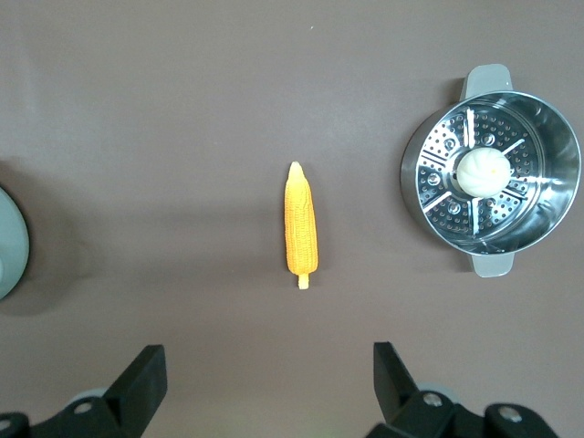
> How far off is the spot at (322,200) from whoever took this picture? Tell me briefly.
From the lens, the spot at (322,200) is about 59 centimetres away.
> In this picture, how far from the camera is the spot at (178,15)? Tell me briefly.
From where the picture was taken, the spot at (178,15) is about 54 centimetres away.
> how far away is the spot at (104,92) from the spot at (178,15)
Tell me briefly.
The distance separating the spot at (178,15) and the spot at (104,92) is roughly 17 centimetres.
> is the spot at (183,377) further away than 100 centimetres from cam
no
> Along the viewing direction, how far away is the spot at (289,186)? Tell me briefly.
The camera is separated from the spot at (289,186) by 55 centimetres.
